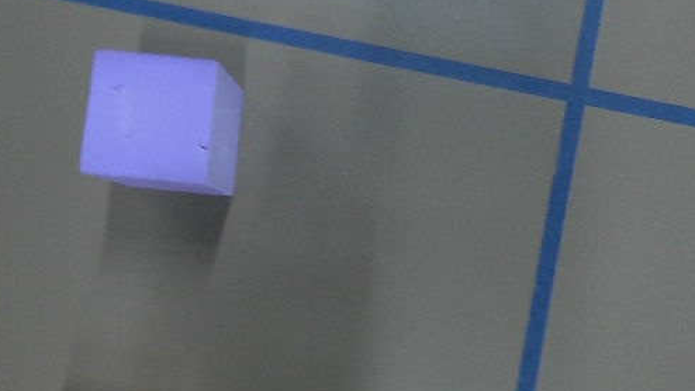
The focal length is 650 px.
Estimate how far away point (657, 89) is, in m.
0.36
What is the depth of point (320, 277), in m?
0.36
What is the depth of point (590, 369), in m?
0.35
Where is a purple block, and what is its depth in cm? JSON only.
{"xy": [163, 114], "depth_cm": 30.9}
